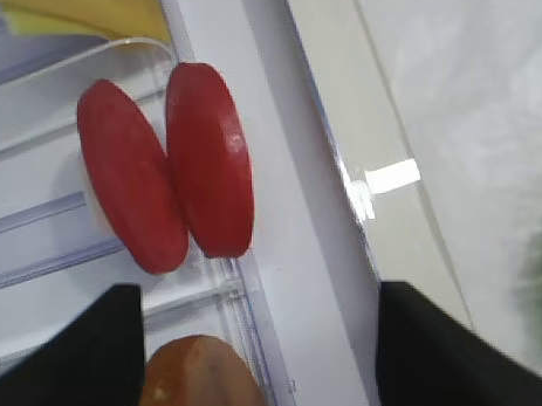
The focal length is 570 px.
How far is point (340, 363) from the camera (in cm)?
26.1
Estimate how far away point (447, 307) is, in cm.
25.2
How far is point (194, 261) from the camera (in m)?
0.282
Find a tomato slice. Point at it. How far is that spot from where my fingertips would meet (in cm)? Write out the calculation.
Where the fingertips would meet: at (261, 322), depth ≈ 12.1 cm
Tomato slice: at (121, 148), depth ≈ 22.9 cm
Ahead = object depth - fingertip depth = 22.9 - 12.1 = 10.8 cm
Right of the fingertips ≈ -5.5 cm
Down from the fingertips ≈ -4.5 cm
Straight-line distance = sqrt(ahead^2 + right^2 + down^2) = sqrt(10.8^2 + (-5.5)^2 + (-4.5)^2) = 12.9 cm
